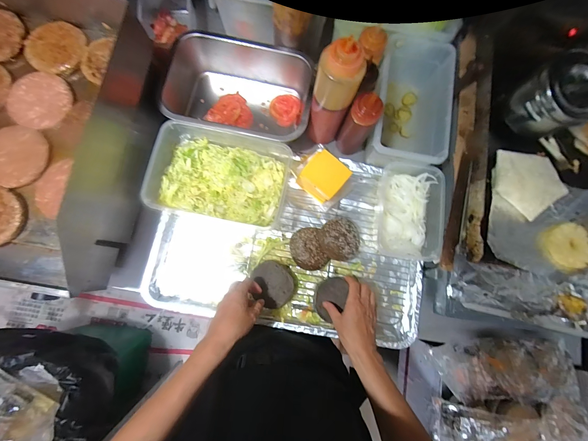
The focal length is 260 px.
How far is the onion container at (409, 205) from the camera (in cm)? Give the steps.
Edge pixels: (410, 163), (410, 259)
Actual size ≈ 21.9 cm
Size in pixels = 259 − 163 = 96 px
Depth = focal length × actual size ÷ size in pixels = 260 × 21.9 ÷ 96 = 59.3 cm
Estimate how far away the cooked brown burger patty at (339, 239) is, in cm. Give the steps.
Edge pixels: (339, 216), (339, 261)
Actual size ≈ 9.5 cm
Size in pixels = 261 − 216 = 45 px
Depth = focal length × actual size ÷ size in pixels = 260 × 9.5 ÷ 45 = 54.9 cm
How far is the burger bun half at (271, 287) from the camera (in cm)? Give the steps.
Edge pixels: (273, 260), (273, 309)
Actual size ≈ 10.4 cm
Size in pixels = 309 − 260 = 49 px
Depth = focal length × actual size ÷ size in pixels = 260 × 10.4 ÷ 49 = 55.2 cm
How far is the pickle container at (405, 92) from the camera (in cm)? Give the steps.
Edge pixels: (401, 35), (381, 166)
Actual size ≈ 30.5 cm
Size in pixels = √((401 − 381)² + (166 − 35)²) = 133 px
Depth = focal length × actual size ÷ size in pixels = 260 × 30.5 ÷ 133 = 59.6 cm
